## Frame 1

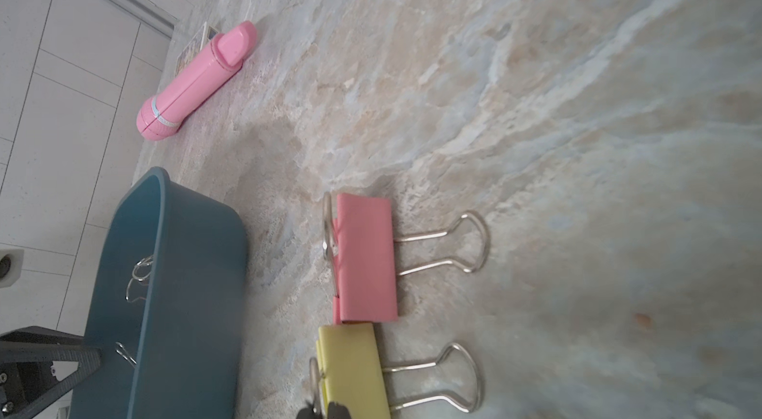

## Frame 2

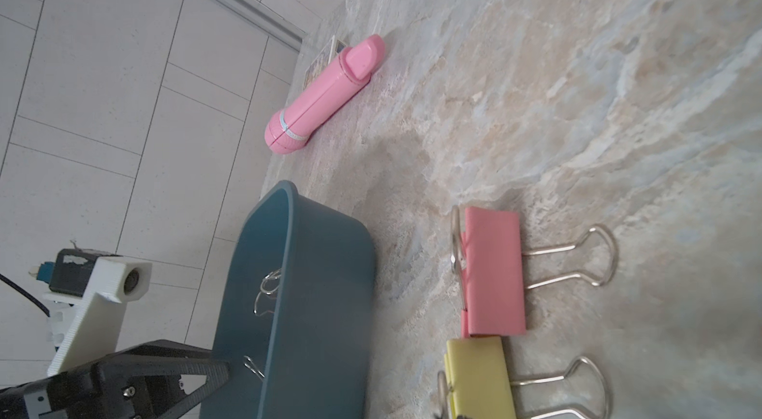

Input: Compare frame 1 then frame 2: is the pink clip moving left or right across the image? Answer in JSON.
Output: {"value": "right"}
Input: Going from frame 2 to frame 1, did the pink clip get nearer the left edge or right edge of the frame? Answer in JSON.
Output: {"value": "left edge"}
